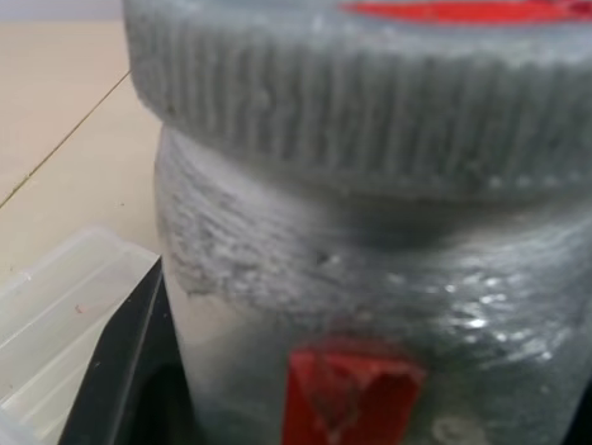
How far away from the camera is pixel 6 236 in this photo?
289mm

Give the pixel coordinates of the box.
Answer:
(28, 342)

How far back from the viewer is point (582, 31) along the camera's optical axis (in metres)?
0.047

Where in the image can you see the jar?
(389, 342)

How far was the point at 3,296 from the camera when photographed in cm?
23.6

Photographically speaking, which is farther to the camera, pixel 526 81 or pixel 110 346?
pixel 110 346

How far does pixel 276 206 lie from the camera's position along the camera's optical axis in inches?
2.10

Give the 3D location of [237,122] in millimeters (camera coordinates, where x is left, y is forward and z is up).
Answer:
(6, 49, 10)

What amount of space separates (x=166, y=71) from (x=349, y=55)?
0.020 m

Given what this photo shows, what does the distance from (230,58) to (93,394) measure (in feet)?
0.142

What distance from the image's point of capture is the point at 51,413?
0.196 m

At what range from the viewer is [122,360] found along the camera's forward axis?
64mm

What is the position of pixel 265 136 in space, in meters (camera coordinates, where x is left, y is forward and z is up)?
(0.003, 0.049, 0.009)

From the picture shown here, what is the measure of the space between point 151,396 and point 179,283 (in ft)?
0.049

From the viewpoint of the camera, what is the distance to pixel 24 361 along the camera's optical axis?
216 mm

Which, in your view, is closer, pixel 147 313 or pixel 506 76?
pixel 506 76

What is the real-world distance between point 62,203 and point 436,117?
1.029 feet

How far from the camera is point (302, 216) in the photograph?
2.08 inches
